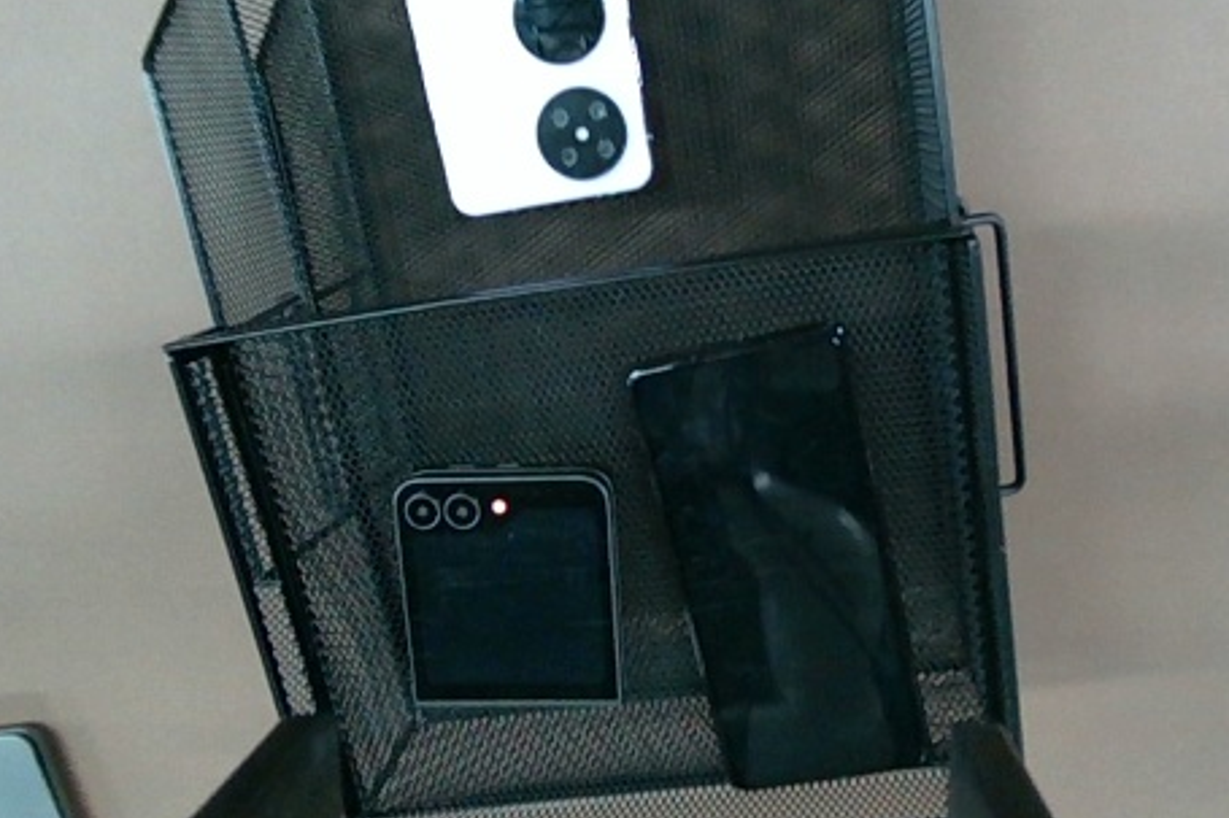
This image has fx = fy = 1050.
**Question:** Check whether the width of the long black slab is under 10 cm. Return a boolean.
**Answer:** true

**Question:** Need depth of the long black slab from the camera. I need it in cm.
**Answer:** 34.0 cm

